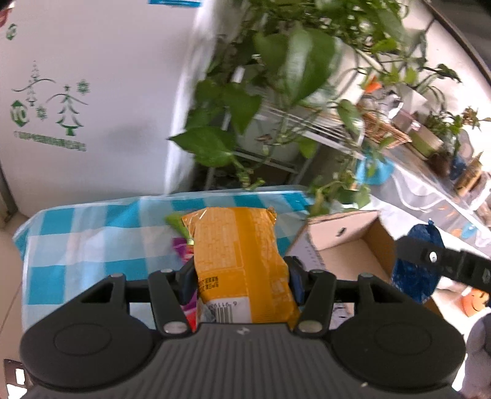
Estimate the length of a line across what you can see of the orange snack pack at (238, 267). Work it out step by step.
Physical size ≈ 4.9 cm
Opposite edges: (197, 274), (284, 261)
Apparent size = √((284 − 197)² + (274 − 261)²) = 88 px
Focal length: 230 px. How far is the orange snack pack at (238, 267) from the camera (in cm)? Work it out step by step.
Depth = focal length × physical size / apparent size = 230 × 4.9 / 88 = 12.8 cm
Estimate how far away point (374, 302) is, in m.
0.070
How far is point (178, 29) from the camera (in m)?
0.192
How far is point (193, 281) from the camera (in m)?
0.113
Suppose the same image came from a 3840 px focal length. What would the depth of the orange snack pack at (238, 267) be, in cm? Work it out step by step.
Depth = focal length × physical size / apparent size = 3840 × 4.9 / 88 = 213.8 cm
